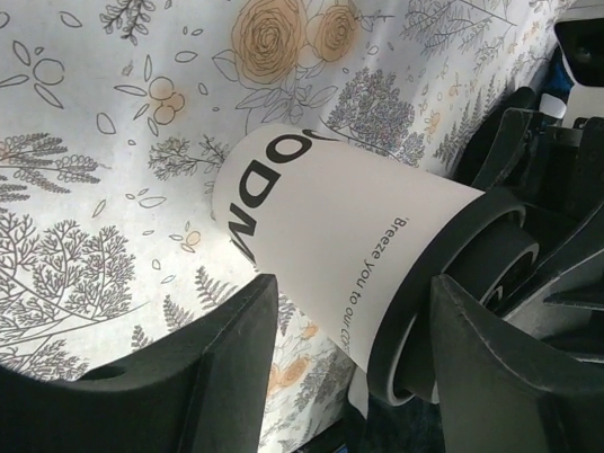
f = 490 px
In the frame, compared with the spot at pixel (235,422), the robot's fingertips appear higher.
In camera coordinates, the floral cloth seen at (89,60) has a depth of 0.146 meters.
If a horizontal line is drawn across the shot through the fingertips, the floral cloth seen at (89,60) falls above it.
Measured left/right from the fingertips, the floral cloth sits 0.080 meters left.
